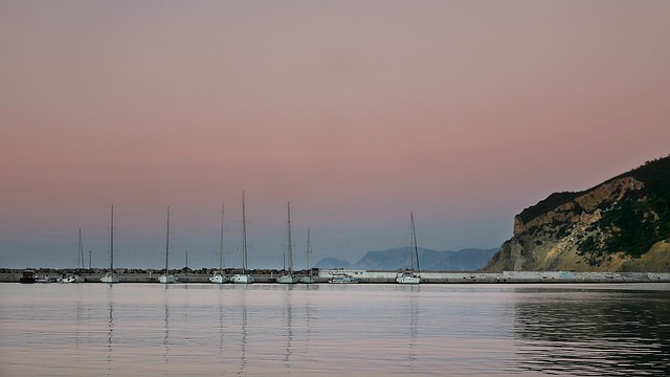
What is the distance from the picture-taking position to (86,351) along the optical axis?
140 feet

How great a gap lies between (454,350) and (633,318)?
84.6 ft

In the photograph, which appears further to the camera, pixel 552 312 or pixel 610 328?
pixel 552 312

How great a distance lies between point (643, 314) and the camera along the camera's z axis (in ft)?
230

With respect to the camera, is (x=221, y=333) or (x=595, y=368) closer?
(x=595, y=368)

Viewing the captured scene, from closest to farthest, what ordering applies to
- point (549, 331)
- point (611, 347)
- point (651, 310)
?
point (611, 347) → point (549, 331) → point (651, 310)

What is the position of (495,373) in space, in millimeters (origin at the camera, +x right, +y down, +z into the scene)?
(5699, 6553, 34188)

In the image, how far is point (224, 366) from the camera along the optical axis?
3675 cm

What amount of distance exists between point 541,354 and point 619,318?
2694 cm

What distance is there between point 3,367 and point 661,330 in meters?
34.5

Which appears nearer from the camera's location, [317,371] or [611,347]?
[317,371]

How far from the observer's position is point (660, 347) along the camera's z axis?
42.3 meters

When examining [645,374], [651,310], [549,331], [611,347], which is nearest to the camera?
[645,374]

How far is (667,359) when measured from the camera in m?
37.0

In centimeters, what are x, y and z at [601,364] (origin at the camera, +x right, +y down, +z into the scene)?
(995, 659, 3600)

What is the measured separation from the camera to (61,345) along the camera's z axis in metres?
45.8

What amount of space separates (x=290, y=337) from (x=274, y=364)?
14.3 m

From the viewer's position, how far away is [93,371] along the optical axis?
1375 inches

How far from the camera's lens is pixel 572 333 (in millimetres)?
52000

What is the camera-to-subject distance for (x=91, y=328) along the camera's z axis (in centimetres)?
5894

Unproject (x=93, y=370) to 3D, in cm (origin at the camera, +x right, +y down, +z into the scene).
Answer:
(-882, 664, 3525)

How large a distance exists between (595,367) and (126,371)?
17.1 meters

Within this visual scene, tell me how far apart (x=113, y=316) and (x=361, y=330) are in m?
23.7
